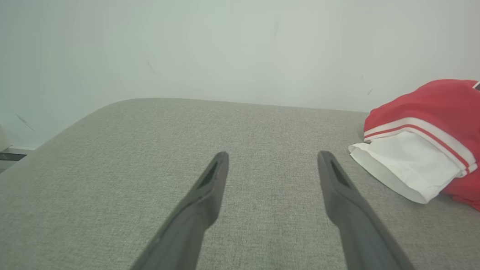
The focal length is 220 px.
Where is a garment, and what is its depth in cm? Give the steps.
Location: (457, 147)
Endpoints: (444, 193), (462, 80)
Size in the image = sqrt((462 - 444)**2 + (193 - 80)**2) = 114 px
Real size ~ 12.1 cm
Distance = focal length * real size / size in the image = 220 * 12.1 / 114 = 23.4 cm
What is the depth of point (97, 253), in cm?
17.2
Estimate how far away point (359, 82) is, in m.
0.587
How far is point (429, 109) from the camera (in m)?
0.241
